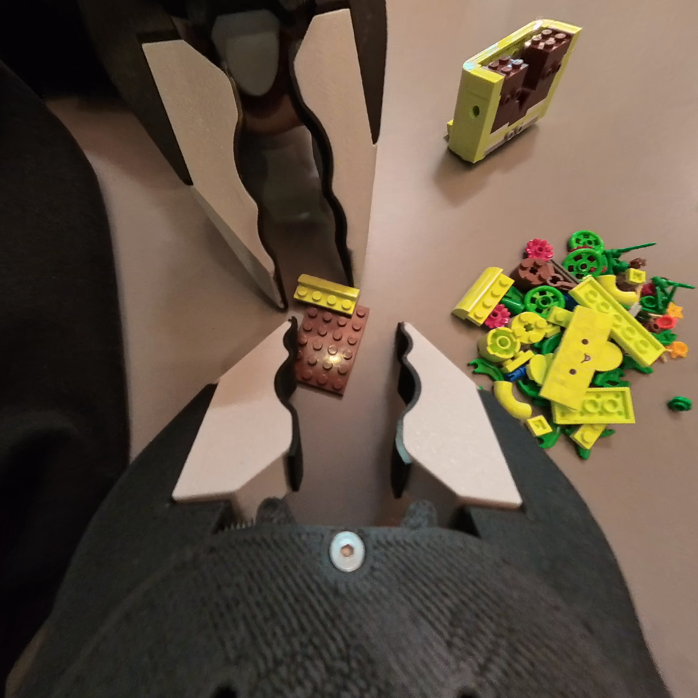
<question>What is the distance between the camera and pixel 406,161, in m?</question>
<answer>0.186 meters</answer>
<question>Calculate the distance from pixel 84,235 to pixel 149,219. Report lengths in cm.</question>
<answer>3.4 centimeters</answer>
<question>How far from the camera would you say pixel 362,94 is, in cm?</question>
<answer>11.4 centimeters</answer>
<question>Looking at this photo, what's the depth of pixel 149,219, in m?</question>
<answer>0.172 meters</answer>
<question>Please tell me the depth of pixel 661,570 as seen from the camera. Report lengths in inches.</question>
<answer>5.1 inches</answer>
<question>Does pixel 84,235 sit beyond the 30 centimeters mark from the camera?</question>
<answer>No</answer>
